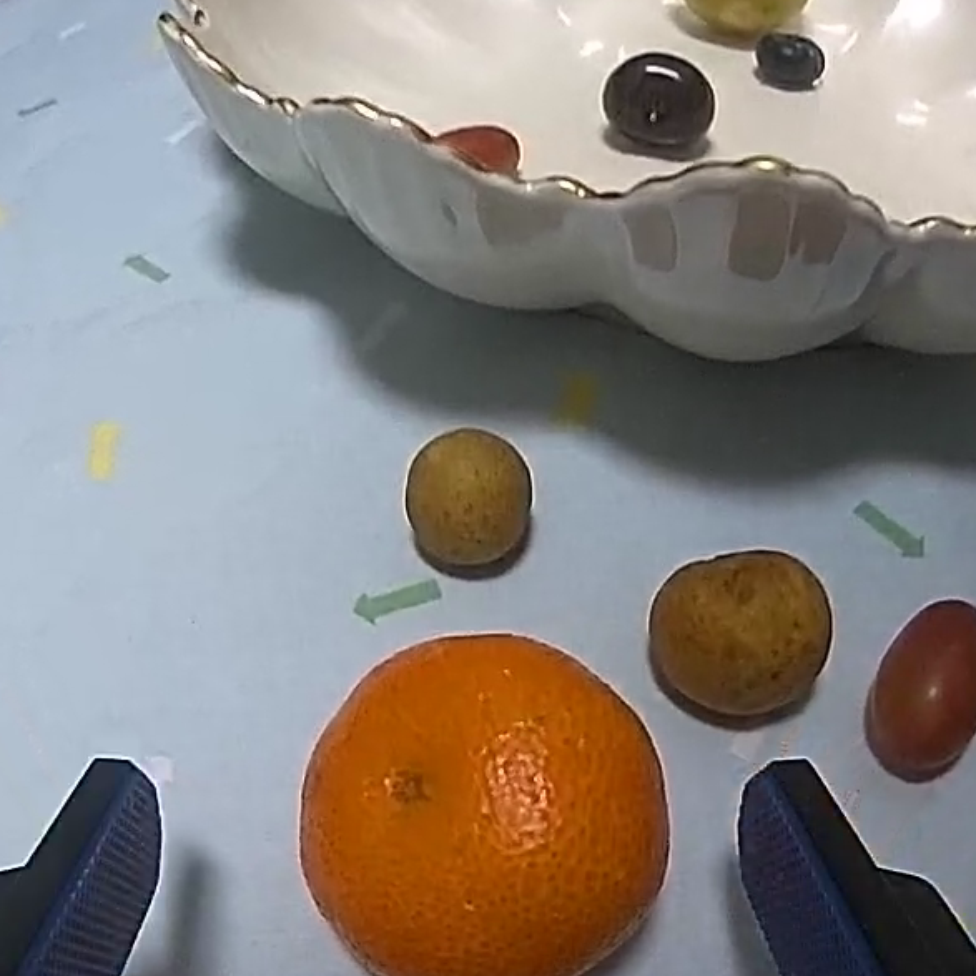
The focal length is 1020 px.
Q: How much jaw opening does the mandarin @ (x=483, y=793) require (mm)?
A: 45 mm
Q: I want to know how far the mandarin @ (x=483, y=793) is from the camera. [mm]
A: 111 mm
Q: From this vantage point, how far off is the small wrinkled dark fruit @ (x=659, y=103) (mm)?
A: 241 mm
